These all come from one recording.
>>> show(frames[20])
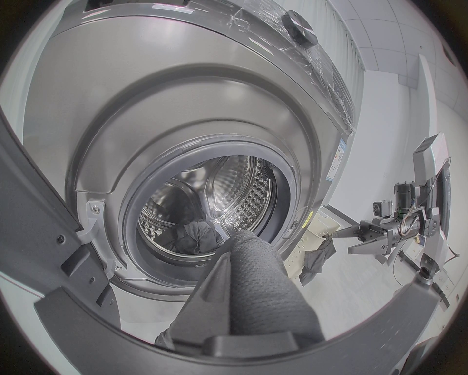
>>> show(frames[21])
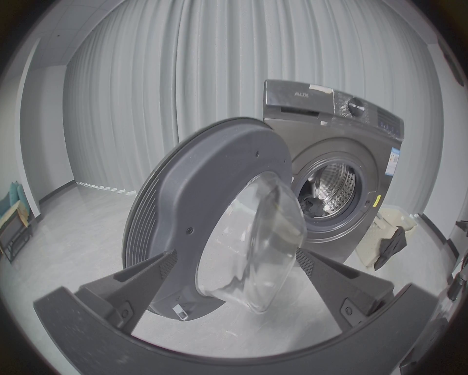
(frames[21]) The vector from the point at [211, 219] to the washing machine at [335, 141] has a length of 17.7 inches.
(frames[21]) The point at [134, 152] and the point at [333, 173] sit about 67.0 inches from each other.
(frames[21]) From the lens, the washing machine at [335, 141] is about 13.0 inches away.
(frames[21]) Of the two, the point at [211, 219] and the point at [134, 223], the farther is the point at [211, 219].
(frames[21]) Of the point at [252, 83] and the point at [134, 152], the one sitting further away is the point at [134, 152].
